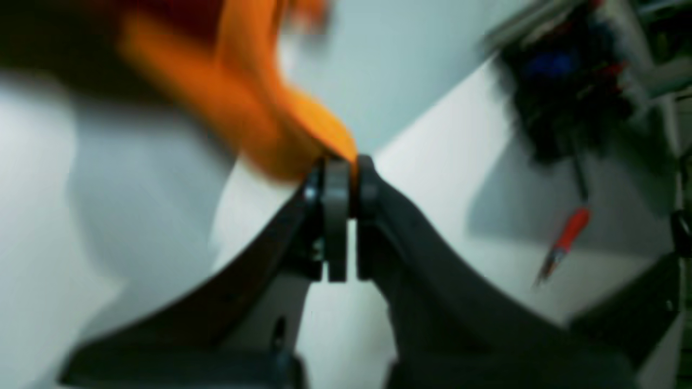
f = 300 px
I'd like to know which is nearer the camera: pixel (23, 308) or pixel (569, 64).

Pixel (23, 308) is closer to the camera.

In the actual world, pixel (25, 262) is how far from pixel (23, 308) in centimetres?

Roughly 2.1 cm.

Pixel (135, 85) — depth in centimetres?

Looks like 16.3 cm.

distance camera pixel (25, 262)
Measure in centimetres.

I'd estimate 13.5 cm.

